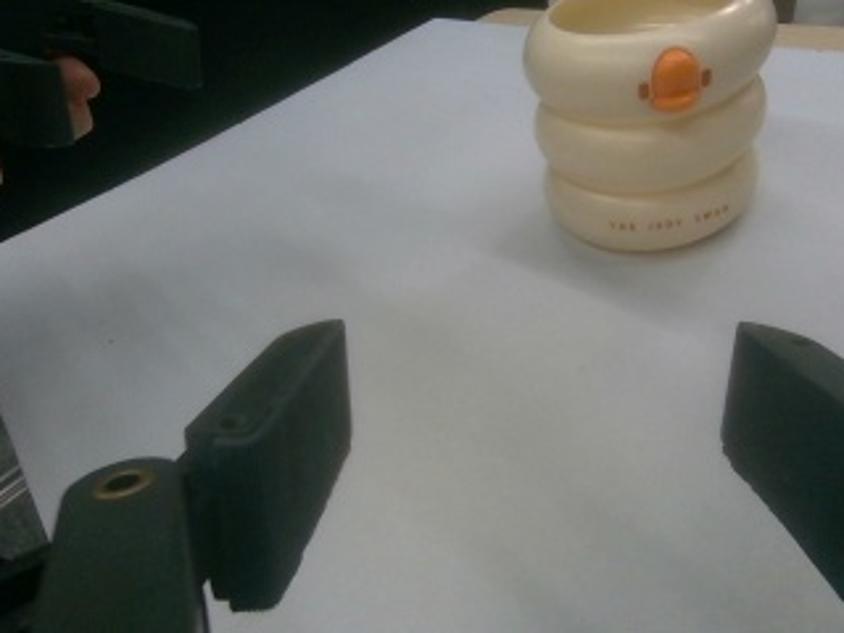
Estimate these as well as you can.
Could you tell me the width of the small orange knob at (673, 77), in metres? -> Probably around 0.022m.
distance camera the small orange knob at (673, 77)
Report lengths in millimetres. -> It's about 208mm away.
